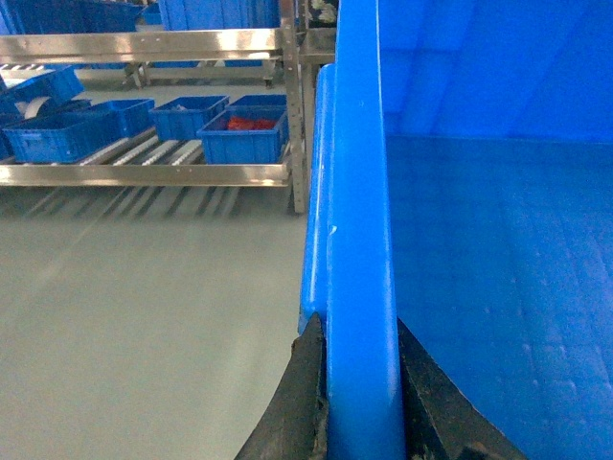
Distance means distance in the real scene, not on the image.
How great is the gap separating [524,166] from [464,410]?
0.292 meters

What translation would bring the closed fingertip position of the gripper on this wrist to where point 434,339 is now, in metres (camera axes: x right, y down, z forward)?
(0.064, 0.040, 0.137)

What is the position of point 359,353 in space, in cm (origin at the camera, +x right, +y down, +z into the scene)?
(0.9, 2.3, 7.7)

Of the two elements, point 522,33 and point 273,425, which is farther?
point 522,33

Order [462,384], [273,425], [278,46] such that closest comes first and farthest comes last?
1. [273,425]
2. [462,384]
3. [278,46]

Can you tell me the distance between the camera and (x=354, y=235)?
9.3 centimetres

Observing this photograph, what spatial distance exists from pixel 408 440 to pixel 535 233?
0.818ft

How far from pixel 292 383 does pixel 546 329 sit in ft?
0.745

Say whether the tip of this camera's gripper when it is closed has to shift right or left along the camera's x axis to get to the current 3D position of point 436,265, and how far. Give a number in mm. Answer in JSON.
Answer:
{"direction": "right", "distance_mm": 74}

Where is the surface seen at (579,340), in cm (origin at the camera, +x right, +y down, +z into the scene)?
(16.7, 6.5, 24.2)

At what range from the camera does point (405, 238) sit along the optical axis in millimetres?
275

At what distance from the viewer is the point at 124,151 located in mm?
1955

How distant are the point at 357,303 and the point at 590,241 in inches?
10.59

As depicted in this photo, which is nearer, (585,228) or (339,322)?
(339,322)

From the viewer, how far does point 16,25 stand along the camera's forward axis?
4.513ft

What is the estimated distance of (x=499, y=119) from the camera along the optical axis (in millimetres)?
300

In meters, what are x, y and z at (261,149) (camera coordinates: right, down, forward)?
(-0.220, -0.363, 1.601)

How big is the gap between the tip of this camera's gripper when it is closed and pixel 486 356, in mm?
166

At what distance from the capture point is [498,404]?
21.7cm

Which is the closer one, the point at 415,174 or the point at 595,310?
the point at 595,310

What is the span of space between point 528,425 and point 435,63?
229mm

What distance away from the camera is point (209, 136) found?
5.188 ft

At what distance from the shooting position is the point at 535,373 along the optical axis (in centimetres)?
22.8

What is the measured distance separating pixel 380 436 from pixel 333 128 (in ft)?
0.260

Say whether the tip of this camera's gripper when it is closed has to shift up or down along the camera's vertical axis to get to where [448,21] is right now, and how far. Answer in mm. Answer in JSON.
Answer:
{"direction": "up", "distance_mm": 149}

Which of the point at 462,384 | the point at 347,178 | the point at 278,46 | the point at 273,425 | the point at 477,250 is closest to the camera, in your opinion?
the point at 273,425

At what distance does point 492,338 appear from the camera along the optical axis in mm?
236
